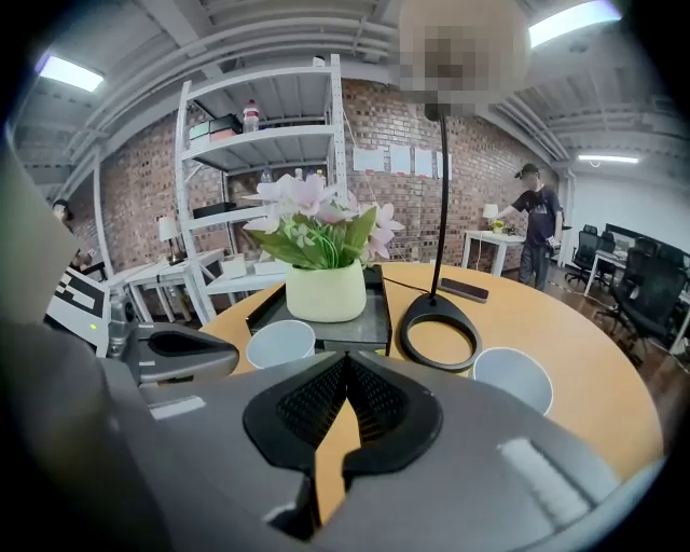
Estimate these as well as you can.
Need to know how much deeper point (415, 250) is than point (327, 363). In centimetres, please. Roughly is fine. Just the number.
160
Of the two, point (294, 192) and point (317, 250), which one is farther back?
point (317, 250)
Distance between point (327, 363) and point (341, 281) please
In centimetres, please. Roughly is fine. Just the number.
13
